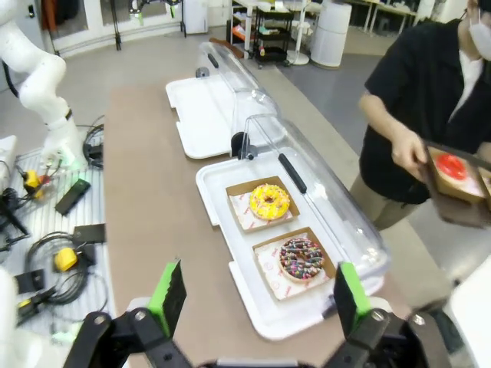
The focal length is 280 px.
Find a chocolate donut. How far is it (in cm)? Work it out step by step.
Pixel: (301, 256)
Edge pixels: (279, 260), (324, 260)
Apparent size = 324 − 279 = 45 px
True size ≈ 9.3 cm
Depth = focal length × true size ÷ apparent size = 280 × 9.3 ÷ 45 = 57.9 cm
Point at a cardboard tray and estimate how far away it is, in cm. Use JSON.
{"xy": [244, 188], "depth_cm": 68.2}
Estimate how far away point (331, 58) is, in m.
3.097
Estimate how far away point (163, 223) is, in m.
0.633
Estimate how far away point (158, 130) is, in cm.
85.1
